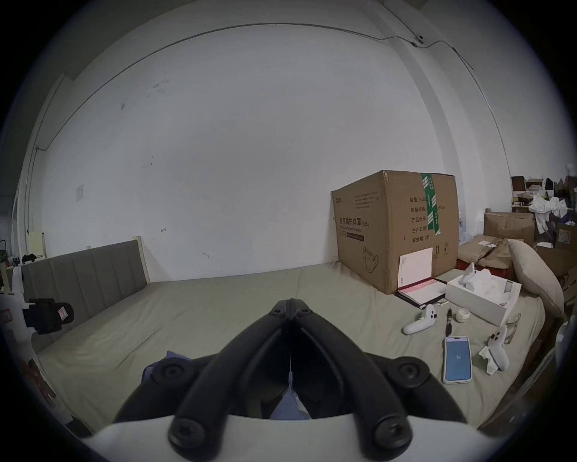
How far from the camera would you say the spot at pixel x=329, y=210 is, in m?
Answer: Roughly 1.168 m from the viewpoint.
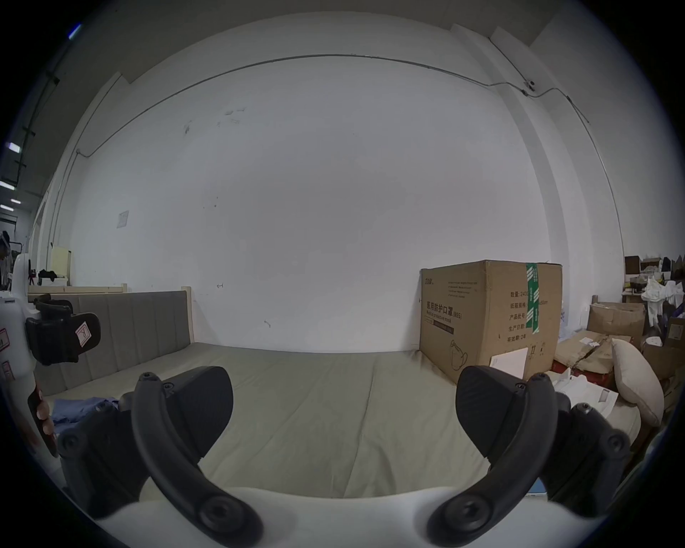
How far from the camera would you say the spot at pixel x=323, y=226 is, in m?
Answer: Roughly 1.178 m from the viewpoint.
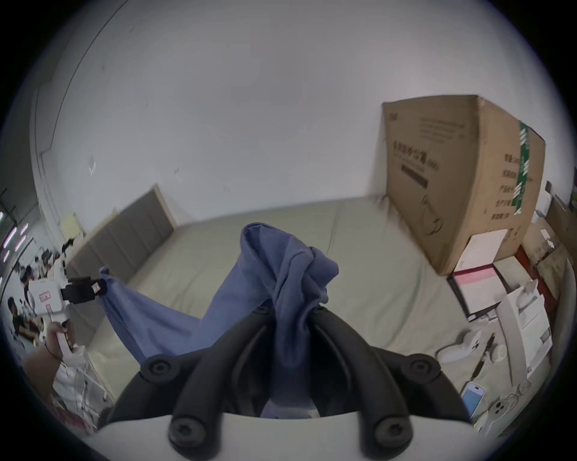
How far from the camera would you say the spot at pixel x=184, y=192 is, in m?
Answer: Roughly 1.026 m from the viewpoint.
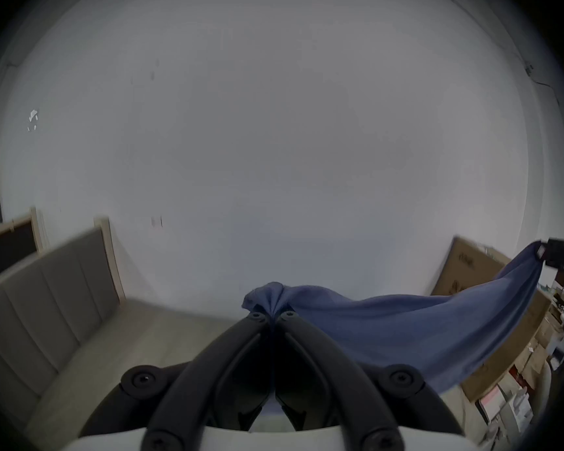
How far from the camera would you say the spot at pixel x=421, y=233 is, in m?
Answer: Roughly 0.622 m from the viewpoint.
